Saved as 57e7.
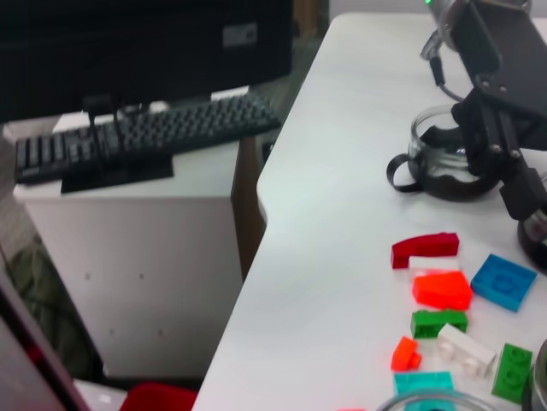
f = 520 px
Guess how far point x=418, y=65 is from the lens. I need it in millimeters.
594 mm

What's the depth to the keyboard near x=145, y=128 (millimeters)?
880 mm

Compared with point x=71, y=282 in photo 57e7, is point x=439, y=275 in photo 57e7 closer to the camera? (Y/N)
Y

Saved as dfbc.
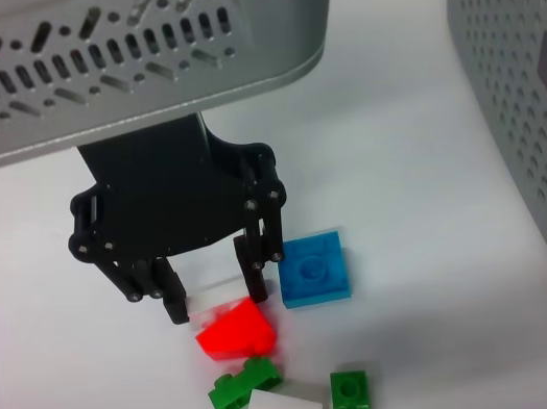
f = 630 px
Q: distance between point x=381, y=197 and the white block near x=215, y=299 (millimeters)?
96 mm

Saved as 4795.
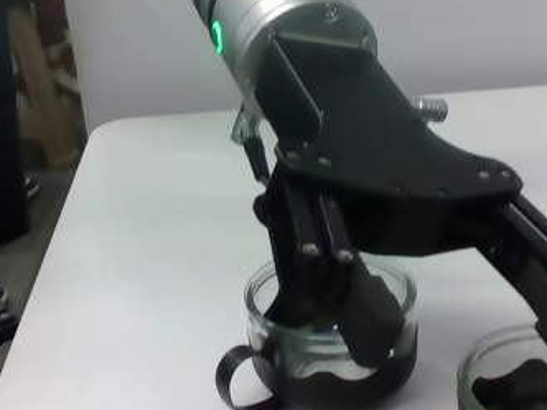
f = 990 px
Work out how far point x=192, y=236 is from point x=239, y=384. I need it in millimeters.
152 mm

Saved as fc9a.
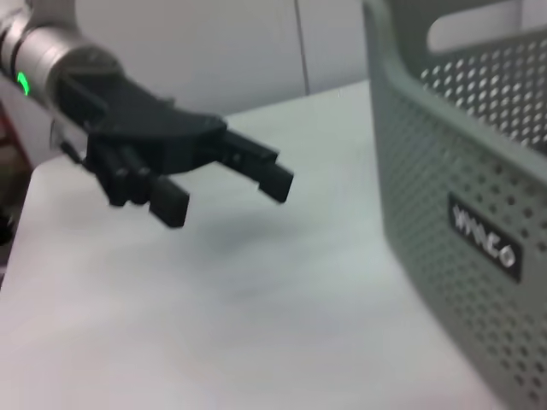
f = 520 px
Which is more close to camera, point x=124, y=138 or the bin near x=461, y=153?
The bin near x=461, y=153

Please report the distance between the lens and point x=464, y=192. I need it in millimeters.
242 mm

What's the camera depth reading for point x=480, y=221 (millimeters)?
236 mm

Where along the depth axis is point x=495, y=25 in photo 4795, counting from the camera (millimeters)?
778 mm

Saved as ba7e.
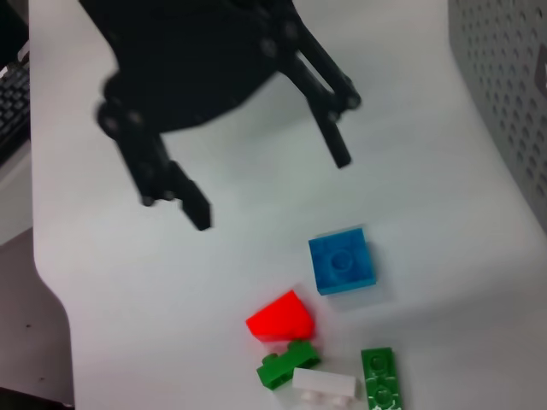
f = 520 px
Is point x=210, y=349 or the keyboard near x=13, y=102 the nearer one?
Point x=210, y=349

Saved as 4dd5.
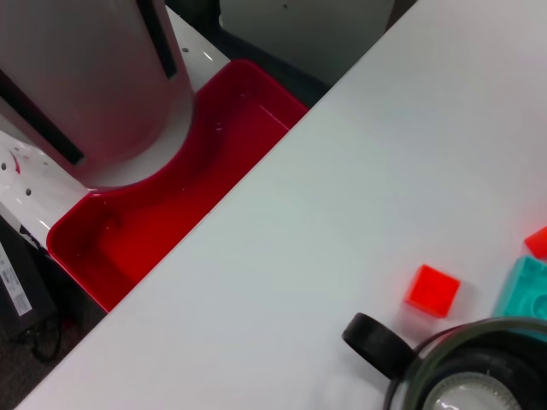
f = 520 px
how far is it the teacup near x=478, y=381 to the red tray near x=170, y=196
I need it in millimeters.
601 mm

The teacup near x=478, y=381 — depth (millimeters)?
195 mm

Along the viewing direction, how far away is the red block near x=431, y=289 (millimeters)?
200 mm

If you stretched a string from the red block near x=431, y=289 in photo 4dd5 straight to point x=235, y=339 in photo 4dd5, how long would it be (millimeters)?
78 mm

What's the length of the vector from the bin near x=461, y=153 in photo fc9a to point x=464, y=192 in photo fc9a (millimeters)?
20 mm

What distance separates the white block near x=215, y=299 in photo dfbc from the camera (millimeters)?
299 mm

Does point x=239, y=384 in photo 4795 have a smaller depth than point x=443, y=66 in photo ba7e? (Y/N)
N

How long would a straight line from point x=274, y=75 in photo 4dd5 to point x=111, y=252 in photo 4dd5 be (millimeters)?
519 mm

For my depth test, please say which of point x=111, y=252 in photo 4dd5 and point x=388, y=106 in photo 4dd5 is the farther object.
Point x=111, y=252 in photo 4dd5

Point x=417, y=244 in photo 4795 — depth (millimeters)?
357 mm

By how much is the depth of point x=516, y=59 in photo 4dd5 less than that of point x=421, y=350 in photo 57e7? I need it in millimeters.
75 mm

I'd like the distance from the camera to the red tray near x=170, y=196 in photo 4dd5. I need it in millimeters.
744 mm

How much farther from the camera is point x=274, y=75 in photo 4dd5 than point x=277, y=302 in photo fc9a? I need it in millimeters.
683 mm

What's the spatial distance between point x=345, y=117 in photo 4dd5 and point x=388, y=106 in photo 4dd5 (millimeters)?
20 mm

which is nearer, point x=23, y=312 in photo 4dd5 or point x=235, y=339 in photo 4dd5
Point x=235, y=339 in photo 4dd5

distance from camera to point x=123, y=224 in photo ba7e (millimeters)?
351 mm

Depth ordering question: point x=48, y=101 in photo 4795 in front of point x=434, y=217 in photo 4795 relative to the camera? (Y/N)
N

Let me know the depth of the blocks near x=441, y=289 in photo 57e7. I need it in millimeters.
331 mm

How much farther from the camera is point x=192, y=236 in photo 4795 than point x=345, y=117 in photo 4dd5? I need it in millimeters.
369 mm

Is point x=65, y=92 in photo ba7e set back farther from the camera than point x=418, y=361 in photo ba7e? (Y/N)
Y

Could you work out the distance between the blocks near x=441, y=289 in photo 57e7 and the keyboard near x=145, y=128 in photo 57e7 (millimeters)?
667 mm

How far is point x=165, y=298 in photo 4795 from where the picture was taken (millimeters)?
539 mm

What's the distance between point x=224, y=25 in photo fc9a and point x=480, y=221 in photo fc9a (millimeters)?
521 mm

